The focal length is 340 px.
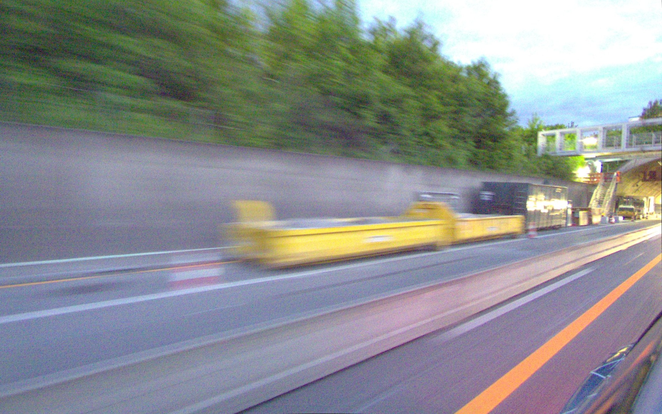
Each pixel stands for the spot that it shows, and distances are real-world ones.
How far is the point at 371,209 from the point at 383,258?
17.4ft

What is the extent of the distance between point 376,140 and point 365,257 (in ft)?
30.8

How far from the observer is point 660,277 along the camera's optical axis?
717cm

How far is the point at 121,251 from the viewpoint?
26.9 ft

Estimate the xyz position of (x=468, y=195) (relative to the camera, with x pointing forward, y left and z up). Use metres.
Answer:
(19.90, -8.27, 0.43)

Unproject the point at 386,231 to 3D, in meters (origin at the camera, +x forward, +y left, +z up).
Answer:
(8.92, -1.56, -0.71)

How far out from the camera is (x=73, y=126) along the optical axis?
9001 mm

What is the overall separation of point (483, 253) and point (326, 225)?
199 inches

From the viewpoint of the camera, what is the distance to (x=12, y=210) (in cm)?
715

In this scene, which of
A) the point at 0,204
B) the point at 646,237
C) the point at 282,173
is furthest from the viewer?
the point at 646,237

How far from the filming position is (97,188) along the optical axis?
815cm

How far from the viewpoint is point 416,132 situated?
64.5ft

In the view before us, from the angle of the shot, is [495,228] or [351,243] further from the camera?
[495,228]

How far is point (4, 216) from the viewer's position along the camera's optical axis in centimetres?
707

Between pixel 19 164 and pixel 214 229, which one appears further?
pixel 214 229

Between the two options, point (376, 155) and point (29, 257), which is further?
point (376, 155)

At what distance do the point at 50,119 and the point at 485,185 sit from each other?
2090 centimetres

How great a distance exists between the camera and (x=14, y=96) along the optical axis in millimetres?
8657

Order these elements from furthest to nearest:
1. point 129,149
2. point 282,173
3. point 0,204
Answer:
point 282,173
point 129,149
point 0,204

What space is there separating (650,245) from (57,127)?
20.0m

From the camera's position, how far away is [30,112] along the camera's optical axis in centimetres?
875

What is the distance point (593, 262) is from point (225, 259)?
31.0 feet

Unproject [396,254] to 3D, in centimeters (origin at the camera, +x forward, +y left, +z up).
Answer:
(981, -201, -142)
